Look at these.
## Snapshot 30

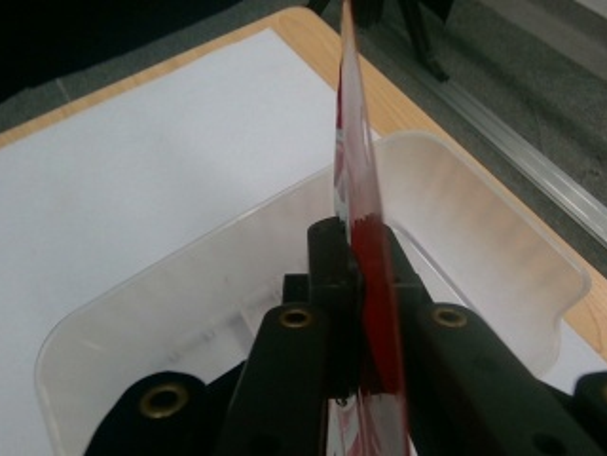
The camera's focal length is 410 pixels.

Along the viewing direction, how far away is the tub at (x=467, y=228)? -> approximately 0.244 m
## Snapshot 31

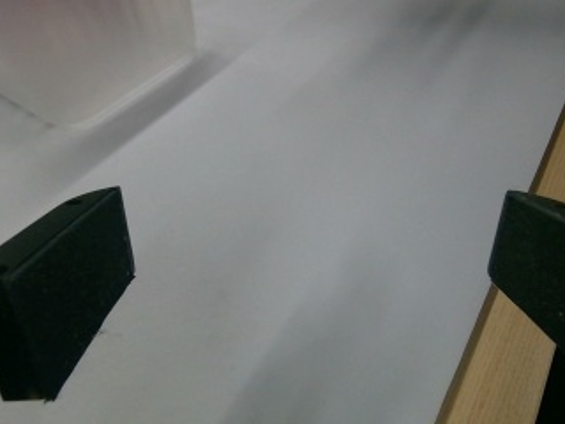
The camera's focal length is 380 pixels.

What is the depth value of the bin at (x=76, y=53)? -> approximately 0.223 m
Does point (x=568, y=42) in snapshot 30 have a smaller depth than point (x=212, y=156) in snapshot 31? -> no
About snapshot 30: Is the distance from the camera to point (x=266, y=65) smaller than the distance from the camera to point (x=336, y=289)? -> no
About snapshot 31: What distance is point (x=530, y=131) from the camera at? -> approximately 0.223 m
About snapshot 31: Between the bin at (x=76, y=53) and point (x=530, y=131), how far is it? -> approximately 0.271 m
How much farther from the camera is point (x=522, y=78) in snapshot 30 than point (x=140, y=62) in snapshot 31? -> 0.990 m
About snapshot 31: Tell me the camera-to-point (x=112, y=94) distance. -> approximately 0.256 m
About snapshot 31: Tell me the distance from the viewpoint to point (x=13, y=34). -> approximately 0.197 m
